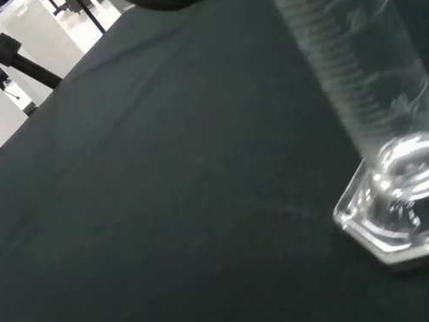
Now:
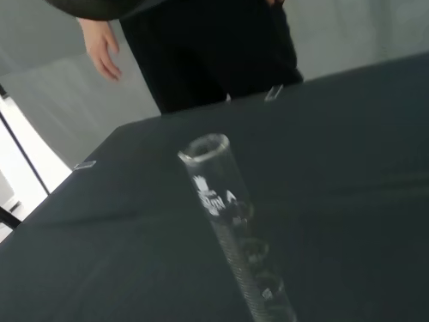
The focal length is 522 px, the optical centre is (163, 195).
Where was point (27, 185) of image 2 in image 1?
hidden
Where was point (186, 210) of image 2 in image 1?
[245, 3]
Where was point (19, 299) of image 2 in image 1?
[44, 155]
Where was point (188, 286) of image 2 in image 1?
[237, 88]
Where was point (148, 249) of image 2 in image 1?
[190, 62]
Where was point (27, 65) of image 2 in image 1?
out of view
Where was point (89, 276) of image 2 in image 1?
[119, 111]
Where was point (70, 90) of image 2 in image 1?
out of view
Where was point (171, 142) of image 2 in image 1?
out of view
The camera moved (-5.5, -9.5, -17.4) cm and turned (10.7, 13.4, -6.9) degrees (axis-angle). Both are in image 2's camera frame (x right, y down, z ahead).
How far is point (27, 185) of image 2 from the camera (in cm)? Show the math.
In image 1: hidden, so can't triangulate
Depth by eye: about 339.4 cm
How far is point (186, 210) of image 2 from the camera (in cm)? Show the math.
In image 1: (245, 3)
Lens distortion: small
Corrected for the turn = (245, 3) rotated by (-10.7, -13.4, 6.9) degrees = (137, 113)
Parallax in y = 113 - 210 = -97 px
Pixels from centre = 113 - 195 = -82 px
Depth = (focal length * move down - pixels from centre * move ahead) / parallax = (522 * (-9.5) - (-82) * (-17.4)) / (-97) = (-4959 - 1426.8) / (-97) = -6385.8 / (-97) = 65.8 cm
